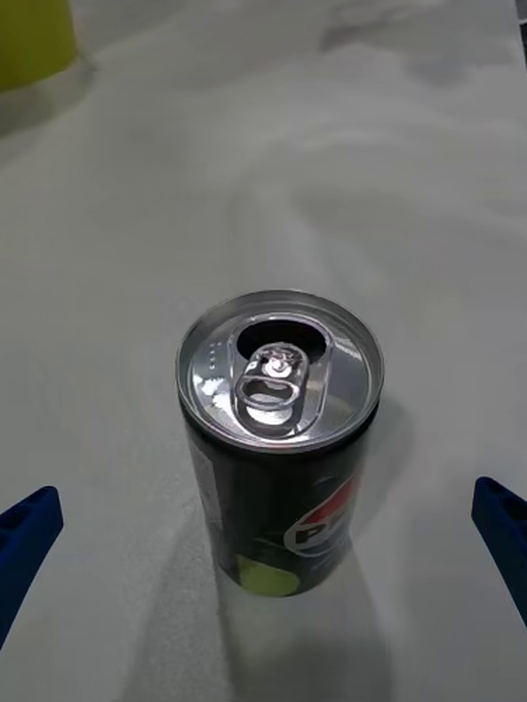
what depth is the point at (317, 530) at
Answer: 158 mm
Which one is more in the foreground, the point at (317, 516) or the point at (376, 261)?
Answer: the point at (317, 516)
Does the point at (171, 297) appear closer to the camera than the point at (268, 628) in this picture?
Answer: no
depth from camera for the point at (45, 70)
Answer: 501 mm
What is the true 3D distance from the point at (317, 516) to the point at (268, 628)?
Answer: 67 mm
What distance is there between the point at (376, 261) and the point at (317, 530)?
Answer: 203 mm
